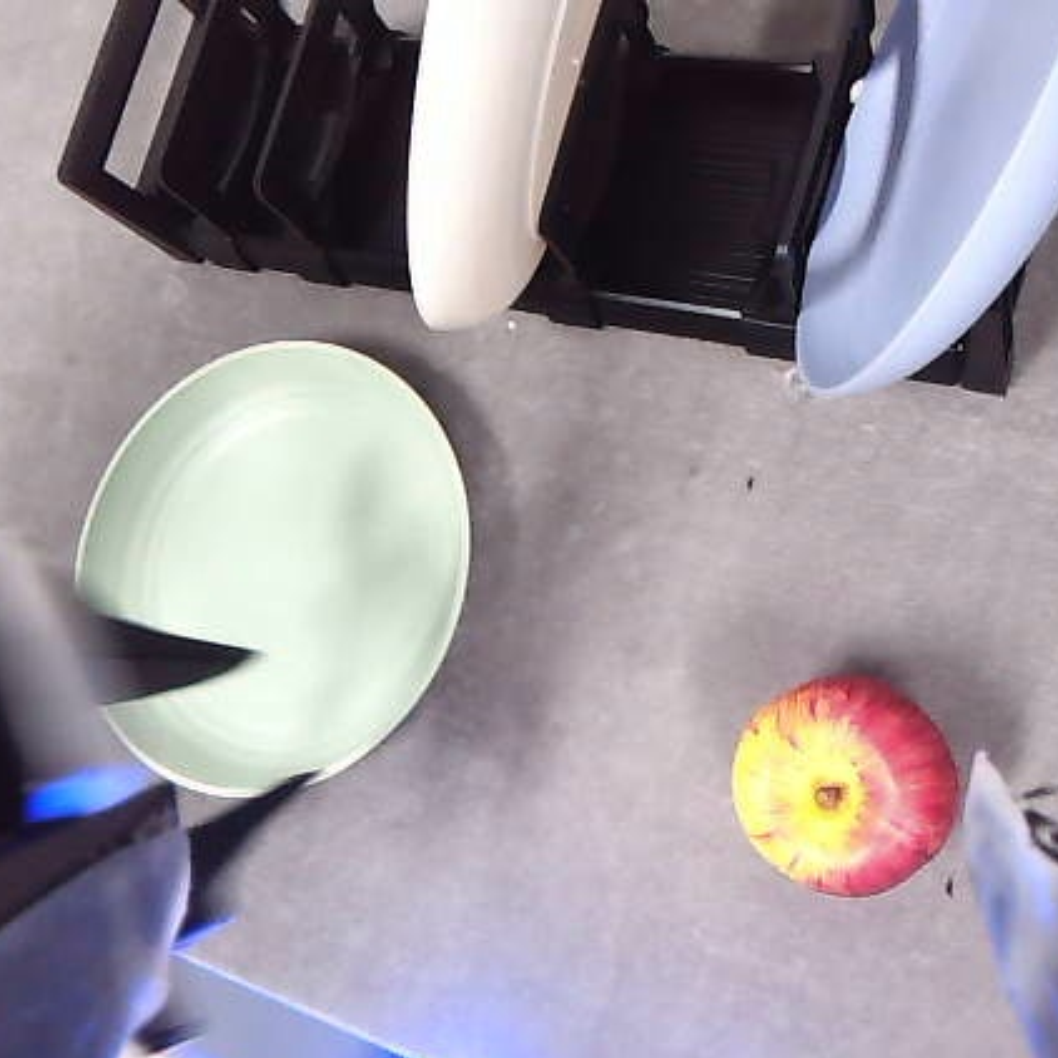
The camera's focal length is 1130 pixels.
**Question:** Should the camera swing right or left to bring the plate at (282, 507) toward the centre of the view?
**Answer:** Left

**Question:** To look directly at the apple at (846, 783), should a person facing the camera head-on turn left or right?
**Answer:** Left

